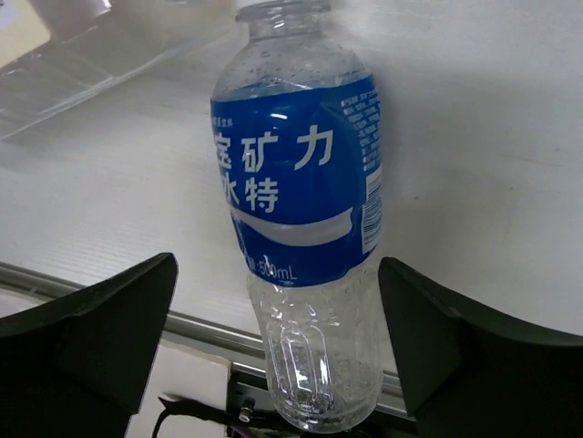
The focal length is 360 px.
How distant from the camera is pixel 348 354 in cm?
16.6

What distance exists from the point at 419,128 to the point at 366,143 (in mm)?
47

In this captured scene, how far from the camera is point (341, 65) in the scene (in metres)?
0.117

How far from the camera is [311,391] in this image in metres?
0.170

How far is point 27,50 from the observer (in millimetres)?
91

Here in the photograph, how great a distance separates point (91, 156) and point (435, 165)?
0.189m

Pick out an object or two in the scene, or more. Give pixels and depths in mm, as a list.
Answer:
- blue-label bottle (296, 201): 118 mm

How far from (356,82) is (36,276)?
0.297 metres

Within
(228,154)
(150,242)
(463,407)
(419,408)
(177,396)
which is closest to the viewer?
(463,407)

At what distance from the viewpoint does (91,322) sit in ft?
0.282

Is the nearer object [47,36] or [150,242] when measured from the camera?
[47,36]

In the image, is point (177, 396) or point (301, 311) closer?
point (301, 311)

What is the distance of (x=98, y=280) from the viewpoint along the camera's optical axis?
27.0 centimetres

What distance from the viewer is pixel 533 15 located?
0.127 m

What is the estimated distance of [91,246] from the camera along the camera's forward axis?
9.86 inches

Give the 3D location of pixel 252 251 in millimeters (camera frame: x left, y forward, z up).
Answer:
(15, 136, -10)

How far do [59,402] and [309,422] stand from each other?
0.131m

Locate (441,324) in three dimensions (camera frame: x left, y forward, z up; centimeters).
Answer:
(-3.7, 8.7, -2.5)
